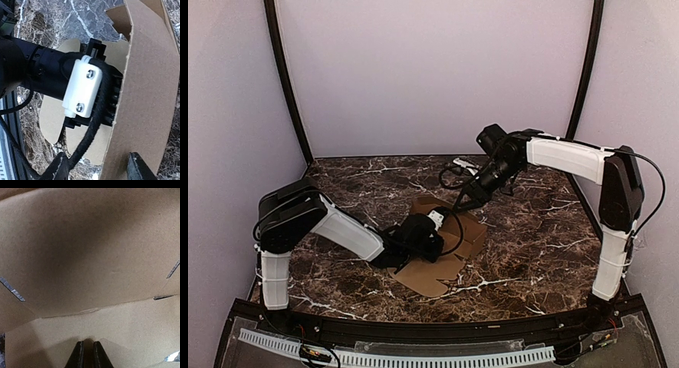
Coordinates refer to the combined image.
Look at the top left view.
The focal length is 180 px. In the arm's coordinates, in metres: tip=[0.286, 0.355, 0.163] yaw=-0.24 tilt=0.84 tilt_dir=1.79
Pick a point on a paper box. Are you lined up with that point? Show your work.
Paper box: at (149, 86)
Spot straight below the gripper: (147, 135)
Offset right in the image ≈ 0.027 m
Offset up in the image ≈ 0.045 m
Image right, in the arm's axes = (cos(yaw), sin(yaw)) = (cos(-0.24), sin(-0.24)) = (0.971, -0.238)
Image up, in the arm's axes = (-sin(yaw), cos(yaw)) = (0.238, 0.971)
Move = offset right × image right + offset up × image up = 0.027 × (0.971, -0.238) + 0.045 × (0.238, 0.971) = (0.037, 0.037) m
New position = tip + move = (0.286, 0.355) + (0.037, 0.037) = (0.323, 0.392) m
Distance to move = √(0.037² + 0.037²) = 0.052 m
Lined up (within 0.02 m)? 0.052 ≥ 0.02, so no
